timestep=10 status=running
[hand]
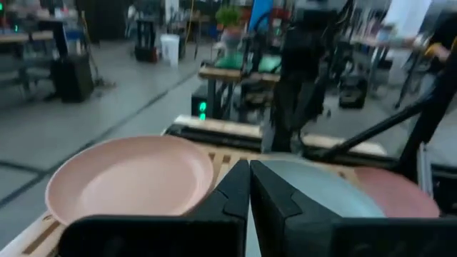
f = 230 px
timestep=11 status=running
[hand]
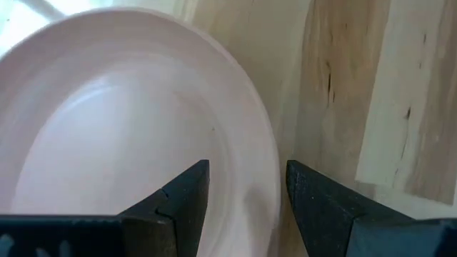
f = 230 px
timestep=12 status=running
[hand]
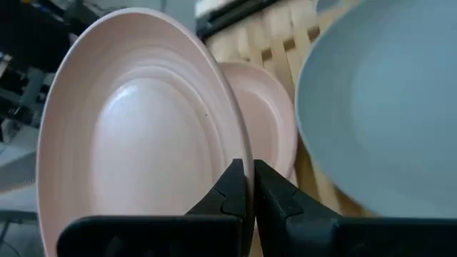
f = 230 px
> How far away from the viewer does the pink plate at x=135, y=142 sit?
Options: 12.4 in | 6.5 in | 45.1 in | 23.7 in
6.5 in
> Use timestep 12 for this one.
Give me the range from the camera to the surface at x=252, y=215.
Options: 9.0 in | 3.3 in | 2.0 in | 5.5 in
3.3 in
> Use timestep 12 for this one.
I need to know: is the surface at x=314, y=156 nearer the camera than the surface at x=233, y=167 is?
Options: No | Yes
No
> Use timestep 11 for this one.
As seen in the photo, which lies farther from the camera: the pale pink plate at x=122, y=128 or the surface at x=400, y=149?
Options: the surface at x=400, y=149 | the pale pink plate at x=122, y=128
the pale pink plate at x=122, y=128
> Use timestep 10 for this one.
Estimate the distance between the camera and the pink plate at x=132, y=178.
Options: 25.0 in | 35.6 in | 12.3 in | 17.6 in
12.3 in
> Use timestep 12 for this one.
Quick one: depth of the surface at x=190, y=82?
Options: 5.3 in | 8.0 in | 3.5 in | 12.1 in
5.3 in
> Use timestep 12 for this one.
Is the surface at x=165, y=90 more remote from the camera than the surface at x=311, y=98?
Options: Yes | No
No
